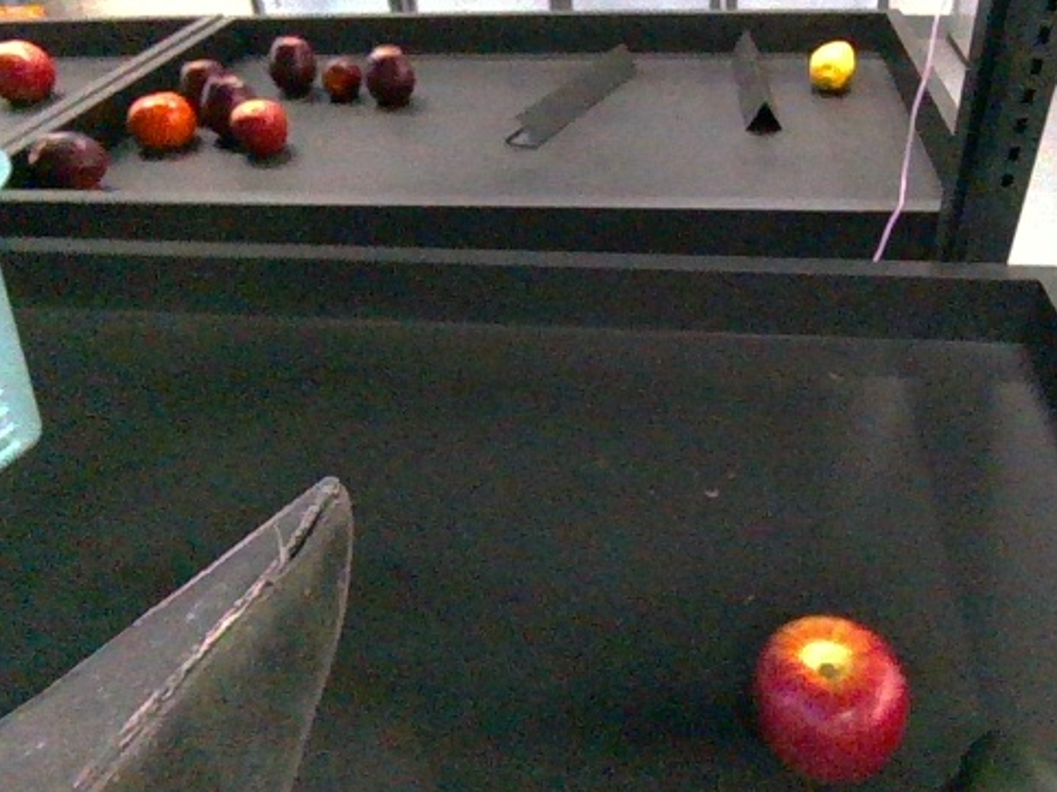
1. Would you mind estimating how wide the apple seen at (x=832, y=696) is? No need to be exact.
8 centimeters
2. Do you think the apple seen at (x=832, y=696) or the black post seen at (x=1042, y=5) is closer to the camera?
The apple
